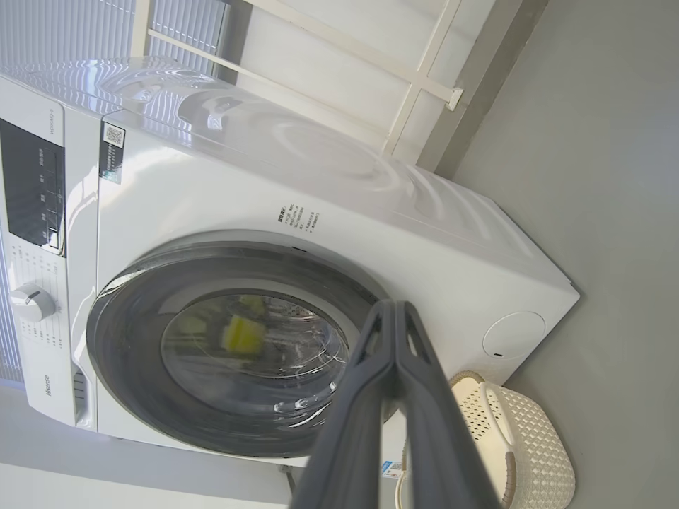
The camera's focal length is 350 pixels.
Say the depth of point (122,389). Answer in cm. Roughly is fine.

54 cm.

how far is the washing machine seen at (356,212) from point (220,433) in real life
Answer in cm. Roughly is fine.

48 cm.

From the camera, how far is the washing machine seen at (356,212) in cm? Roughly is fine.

41 cm.

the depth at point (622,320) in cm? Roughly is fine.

42 cm.

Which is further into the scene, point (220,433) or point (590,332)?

Point (220,433).

